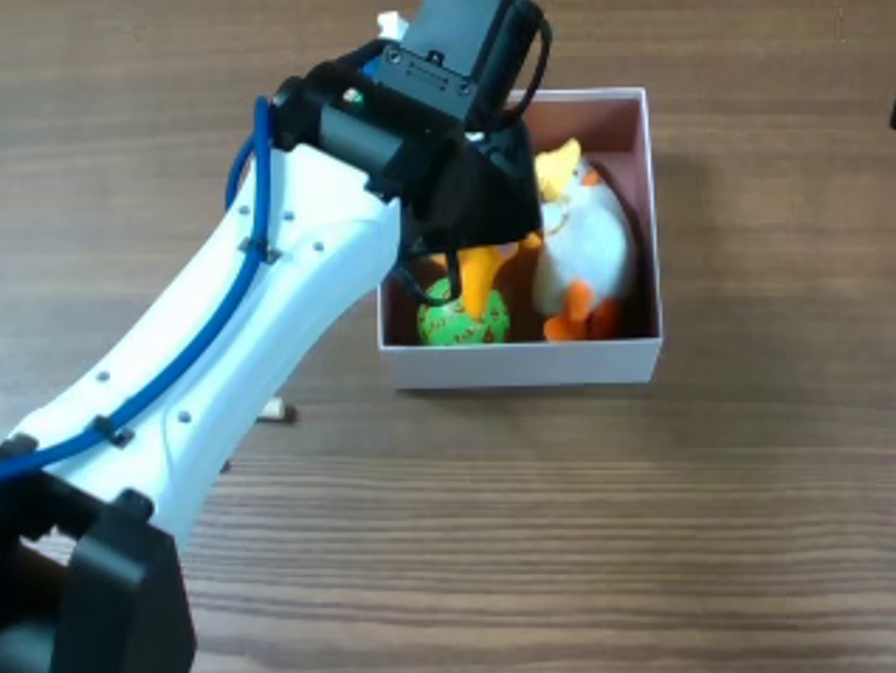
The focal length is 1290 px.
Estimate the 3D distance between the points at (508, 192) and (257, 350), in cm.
27.4
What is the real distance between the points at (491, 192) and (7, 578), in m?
0.34
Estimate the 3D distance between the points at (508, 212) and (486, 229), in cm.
1.6
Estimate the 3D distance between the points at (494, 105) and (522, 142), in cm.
9.0
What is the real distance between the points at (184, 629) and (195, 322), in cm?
11.4
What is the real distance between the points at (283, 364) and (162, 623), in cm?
11.4
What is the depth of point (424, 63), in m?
0.60
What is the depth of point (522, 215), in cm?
72.3
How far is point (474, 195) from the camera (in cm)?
67.3
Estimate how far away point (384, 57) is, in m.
0.61
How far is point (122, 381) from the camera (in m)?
0.46
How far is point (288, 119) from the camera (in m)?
0.54
